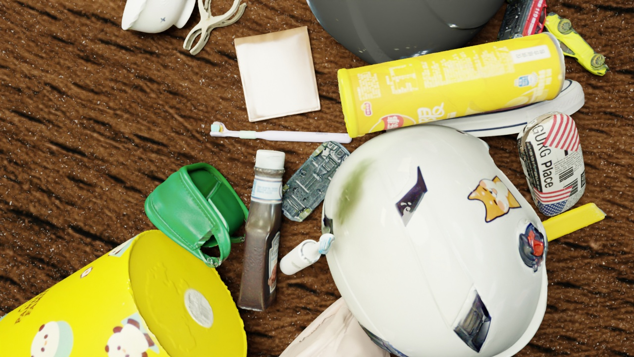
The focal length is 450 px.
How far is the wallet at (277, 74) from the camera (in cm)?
61.2
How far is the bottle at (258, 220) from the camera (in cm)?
57.3
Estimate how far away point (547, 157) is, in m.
0.523
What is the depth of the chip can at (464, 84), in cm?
46.5
